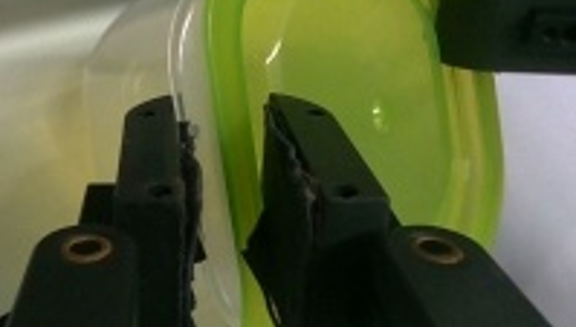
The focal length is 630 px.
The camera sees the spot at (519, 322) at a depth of 6.5 cm.
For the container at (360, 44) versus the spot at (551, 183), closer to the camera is the container at (360, 44).
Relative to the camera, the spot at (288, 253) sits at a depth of 8.9 cm.
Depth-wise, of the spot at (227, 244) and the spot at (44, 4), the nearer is the spot at (227, 244).
